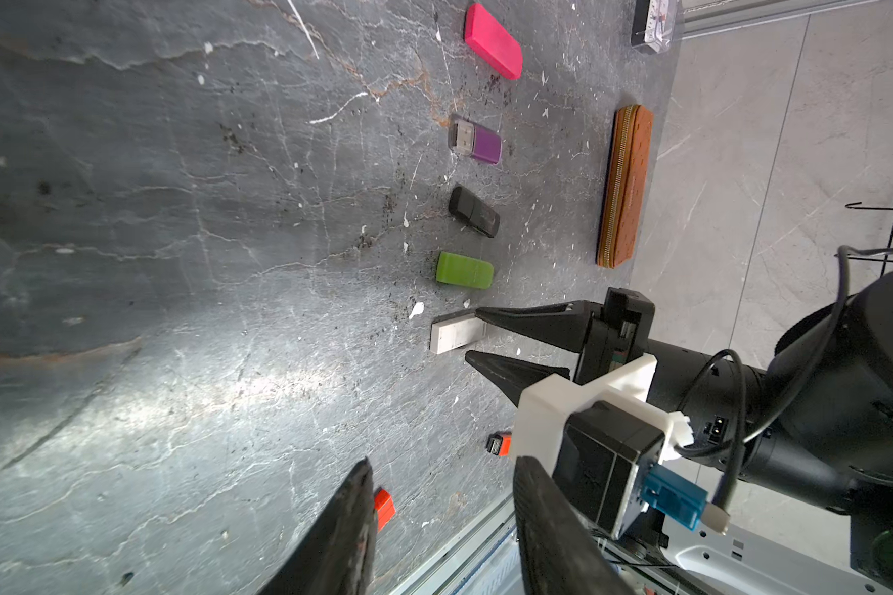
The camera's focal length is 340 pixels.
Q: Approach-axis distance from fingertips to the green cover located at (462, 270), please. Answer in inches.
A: The green cover located at (462, 270) is 5.5 inches ahead.
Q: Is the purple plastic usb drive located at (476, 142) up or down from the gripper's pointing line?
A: In the gripper's own frame, pointing straight at the purple plastic usb drive located at (476, 142) requires the gripper to move up.
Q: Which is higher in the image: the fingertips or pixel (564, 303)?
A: In the image, pixel (564, 303) appears higher than the fingertips.
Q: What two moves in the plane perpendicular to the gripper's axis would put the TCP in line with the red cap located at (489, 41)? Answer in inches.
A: The in-plane displacement from the gripper axis to the red cap located at (489, 41) amounts to 1.0 inches to the right and 4.7 inches up.
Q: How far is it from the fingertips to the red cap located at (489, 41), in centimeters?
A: approx 21.7 centimeters
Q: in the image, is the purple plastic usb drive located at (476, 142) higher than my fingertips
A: Yes.
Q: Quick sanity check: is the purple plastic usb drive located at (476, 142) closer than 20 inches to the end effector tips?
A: Yes.
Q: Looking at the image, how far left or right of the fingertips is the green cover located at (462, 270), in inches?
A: For the green cover located at (462, 270): 0.4 inches to the right.
